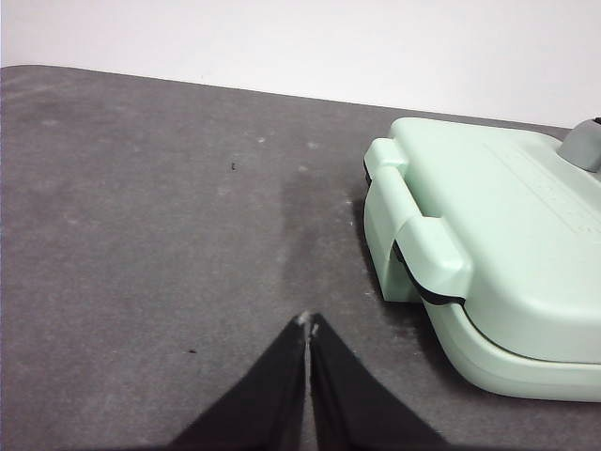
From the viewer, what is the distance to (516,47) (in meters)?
0.69

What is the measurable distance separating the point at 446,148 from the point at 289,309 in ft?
0.57

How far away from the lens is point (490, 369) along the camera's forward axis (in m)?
0.22

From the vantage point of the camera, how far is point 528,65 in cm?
70.4

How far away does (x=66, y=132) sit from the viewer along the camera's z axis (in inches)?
18.38

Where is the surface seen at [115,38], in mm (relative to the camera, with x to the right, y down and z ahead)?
(-284, -278, 635)

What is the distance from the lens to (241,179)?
43.3 centimetres

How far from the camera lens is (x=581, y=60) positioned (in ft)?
2.31

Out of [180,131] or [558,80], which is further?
[558,80]

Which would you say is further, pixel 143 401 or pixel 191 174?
pixel 191 174

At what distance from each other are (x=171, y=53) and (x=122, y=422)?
1.914 ft

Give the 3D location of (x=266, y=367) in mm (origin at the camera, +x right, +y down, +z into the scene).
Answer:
(-9, 30, 90)

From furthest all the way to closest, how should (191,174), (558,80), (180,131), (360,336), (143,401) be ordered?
(558,80), (180,131), (191,174), (360,336), (143,401)

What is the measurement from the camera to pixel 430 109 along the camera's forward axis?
0.73m

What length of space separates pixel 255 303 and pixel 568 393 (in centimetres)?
18.8

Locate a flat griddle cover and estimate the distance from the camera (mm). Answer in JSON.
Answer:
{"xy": [498, 235], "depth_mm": 235}

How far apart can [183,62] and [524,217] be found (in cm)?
57.5

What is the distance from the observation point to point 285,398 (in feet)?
0.27
